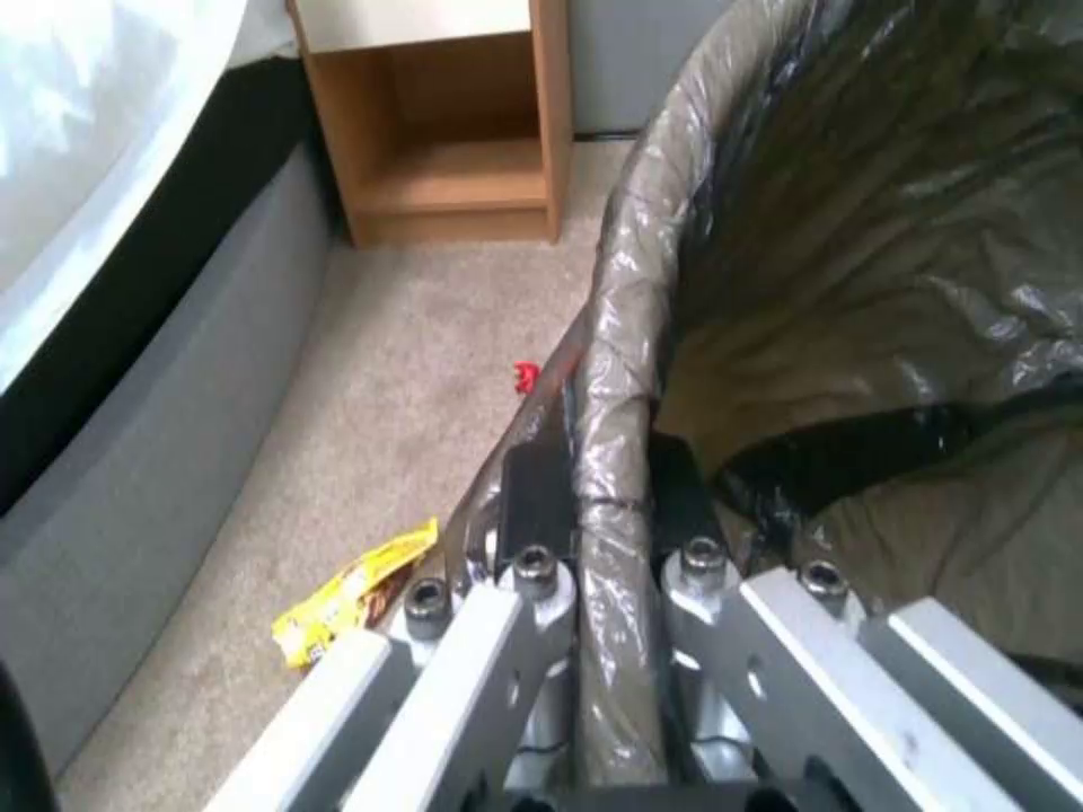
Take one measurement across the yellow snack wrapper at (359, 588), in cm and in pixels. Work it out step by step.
Physical size ≈ 6.0 cm
Endpoints: (344, 568), (379, 614)
Apparent size = √((379 - 344)² + (614 - 568)²) = 58 px
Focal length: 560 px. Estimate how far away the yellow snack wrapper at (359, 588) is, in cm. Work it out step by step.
Depth = focal length · physical size / apparent size = 560 · 6.0 / 58 = 57.9 cm
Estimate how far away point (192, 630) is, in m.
0.619
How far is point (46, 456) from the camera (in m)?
0.503
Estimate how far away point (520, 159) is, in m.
1.047
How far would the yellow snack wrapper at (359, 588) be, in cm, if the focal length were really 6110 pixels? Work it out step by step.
Depth = focal length · physical size / apparent size = 6110 · 6.0 / 58 = 632.1 cm
